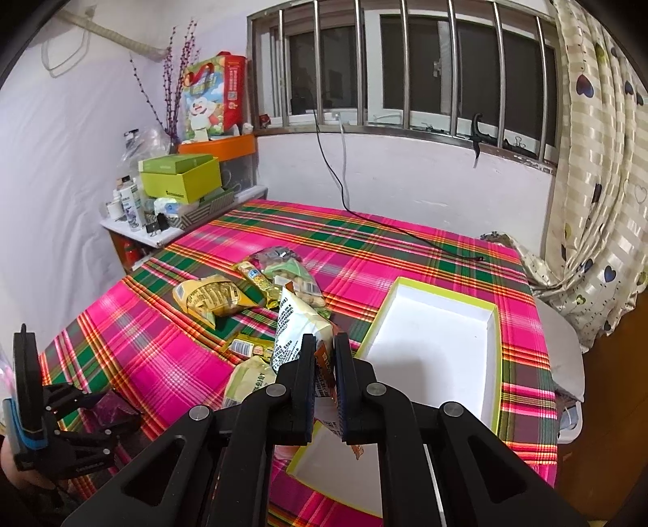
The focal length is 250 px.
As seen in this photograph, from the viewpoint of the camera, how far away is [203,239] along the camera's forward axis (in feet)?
1.726

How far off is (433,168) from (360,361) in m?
0.691

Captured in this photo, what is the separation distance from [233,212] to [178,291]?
0.407 m

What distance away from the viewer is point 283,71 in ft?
2.258

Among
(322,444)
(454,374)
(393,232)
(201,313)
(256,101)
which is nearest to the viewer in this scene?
(322,444)

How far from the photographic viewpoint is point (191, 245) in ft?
1.651

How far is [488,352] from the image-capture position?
249mm

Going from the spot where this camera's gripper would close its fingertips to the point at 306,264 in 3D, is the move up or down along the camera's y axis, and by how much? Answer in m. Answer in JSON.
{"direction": "up", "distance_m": 0.056}

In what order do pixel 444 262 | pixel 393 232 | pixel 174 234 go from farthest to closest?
pixel 174 234 > pixel 393 232 > pixel 444 262

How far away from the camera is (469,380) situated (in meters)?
0.225

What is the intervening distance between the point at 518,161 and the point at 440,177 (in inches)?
9.95

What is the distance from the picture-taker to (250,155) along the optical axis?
0.827 meters

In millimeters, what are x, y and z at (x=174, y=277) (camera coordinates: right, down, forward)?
(-276, 3, 405)

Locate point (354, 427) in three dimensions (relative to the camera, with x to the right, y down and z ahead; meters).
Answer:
(0.010, 0.046, 0.065)

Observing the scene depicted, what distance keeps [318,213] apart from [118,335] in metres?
0.525

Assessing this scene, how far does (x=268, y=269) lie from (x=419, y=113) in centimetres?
65.3

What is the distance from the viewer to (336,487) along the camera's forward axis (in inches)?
5.97

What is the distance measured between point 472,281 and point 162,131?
1.120m

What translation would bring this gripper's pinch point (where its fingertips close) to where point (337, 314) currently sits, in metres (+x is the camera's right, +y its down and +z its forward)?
(0.018, 0.014, 0.199)

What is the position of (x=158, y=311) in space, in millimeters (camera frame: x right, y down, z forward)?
(-263, 57, 331)

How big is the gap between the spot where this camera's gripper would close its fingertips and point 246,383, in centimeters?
13.9

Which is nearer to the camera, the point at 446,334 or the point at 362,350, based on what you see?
the point at 362,350

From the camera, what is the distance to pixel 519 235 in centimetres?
57.0

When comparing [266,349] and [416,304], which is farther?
[416,304]

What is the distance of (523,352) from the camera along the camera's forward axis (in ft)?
0.803

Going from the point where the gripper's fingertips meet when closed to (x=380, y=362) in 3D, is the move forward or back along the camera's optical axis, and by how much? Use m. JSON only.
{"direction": "forward", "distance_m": 0.129}
